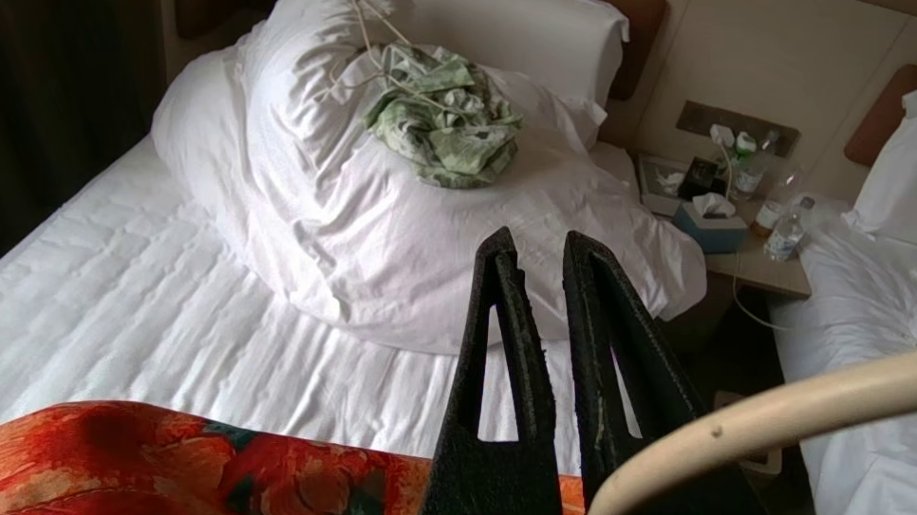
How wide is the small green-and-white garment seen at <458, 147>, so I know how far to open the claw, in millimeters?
From the image, the width of the small green-and-white garment seen at <458, 147> is estimated at 294 mm.
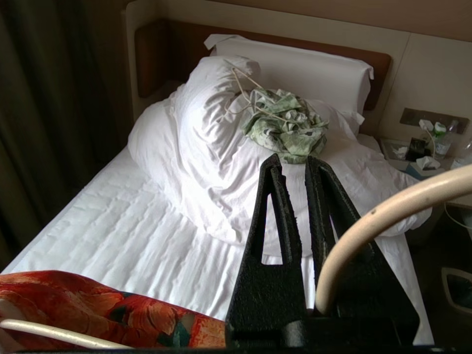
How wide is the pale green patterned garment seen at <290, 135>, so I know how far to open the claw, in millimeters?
From the image, the width of the pale green patterned garment seen at <290, 135> is estimated at 273 mm.
